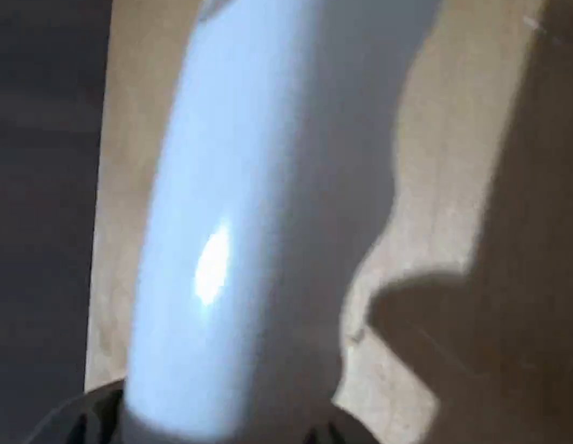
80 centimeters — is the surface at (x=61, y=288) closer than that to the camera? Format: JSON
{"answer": false}
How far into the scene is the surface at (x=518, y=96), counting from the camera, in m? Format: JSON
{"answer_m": 0.109}
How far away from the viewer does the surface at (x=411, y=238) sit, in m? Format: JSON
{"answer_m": 0.132}
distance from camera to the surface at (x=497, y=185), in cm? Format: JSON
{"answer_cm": 11.2}
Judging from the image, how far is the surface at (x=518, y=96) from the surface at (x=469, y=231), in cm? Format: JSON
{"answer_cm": 3.0}
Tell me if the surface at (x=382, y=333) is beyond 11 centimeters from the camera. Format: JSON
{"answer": true}
